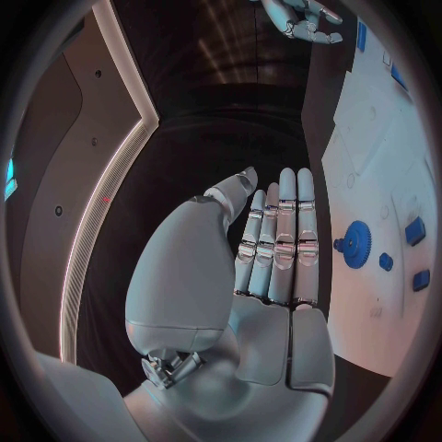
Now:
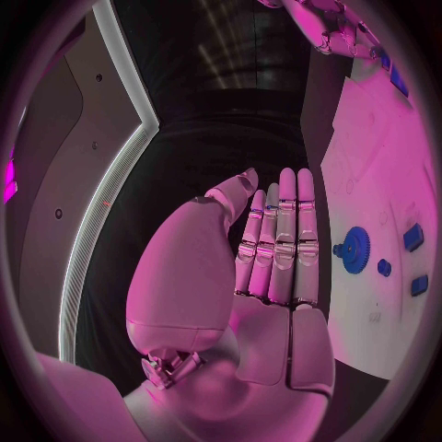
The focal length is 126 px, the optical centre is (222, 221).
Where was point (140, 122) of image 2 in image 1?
[140, 117]
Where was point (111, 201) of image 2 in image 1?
[111, 197]
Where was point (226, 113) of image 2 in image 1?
[226, 108]
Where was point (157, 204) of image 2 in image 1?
[158, 200]
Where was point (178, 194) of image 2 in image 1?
[178, 190]
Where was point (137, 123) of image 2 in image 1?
[137, 119]
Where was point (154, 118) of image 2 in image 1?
[154, 113]
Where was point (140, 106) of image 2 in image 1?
[140, 102]
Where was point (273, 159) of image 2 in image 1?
[273, 155]
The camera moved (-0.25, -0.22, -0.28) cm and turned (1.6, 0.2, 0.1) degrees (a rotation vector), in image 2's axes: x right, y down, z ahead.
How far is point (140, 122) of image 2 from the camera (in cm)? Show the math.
Same point in image 1: (140, 117)
Lens distortion: too large to triangulate
Depth by eye ~ 123.5 cm
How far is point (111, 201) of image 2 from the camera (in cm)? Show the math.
Same point in image 1: (111, 197)
Lens distortion: too large to triangulate
Depth by eye ~ 103.7 cm
